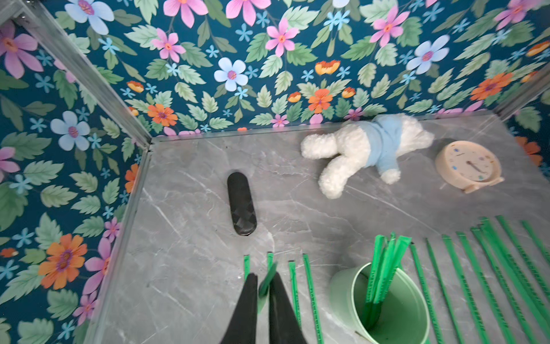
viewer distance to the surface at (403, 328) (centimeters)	29.4
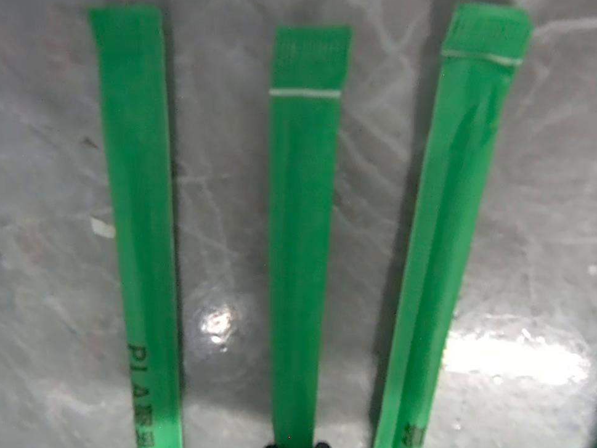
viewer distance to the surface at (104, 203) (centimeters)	9.0
